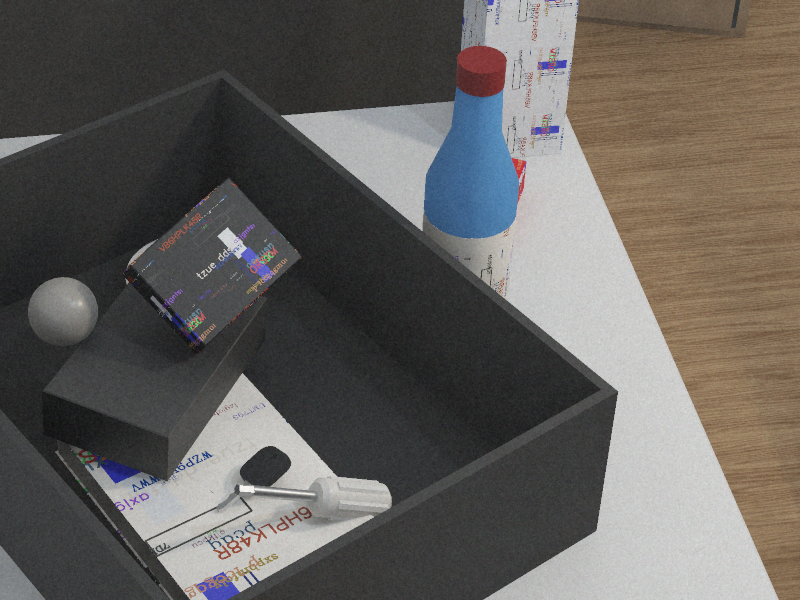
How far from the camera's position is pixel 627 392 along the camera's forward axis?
4.260 feet

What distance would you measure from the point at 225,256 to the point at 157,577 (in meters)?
0.200

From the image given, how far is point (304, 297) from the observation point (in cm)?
135.4

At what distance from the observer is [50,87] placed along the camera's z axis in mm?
1652

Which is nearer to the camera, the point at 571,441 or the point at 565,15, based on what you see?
the point at 571,441

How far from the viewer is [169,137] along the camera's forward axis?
1346 mm

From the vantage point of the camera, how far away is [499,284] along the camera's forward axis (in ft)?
4.166

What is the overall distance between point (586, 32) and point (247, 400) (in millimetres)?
1579

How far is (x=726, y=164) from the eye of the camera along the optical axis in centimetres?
249.4

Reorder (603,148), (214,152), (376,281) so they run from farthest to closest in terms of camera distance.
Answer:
(603,148)
(214,152)
(376,281)

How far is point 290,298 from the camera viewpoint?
4.436 ft

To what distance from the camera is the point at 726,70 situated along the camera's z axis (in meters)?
2.655

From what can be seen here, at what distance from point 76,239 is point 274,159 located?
0.486 ft

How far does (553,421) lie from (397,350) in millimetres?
218

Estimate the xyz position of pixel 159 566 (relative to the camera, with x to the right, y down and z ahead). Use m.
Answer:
(-0.142, 0.157, 1.144)

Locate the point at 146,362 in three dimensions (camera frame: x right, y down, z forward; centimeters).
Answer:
(-15.7, 3.9, 120.0)

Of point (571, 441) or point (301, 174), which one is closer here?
point (571, 441)

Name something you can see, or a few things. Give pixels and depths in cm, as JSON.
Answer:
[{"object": "box", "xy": [146, 385], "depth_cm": 118.6}]
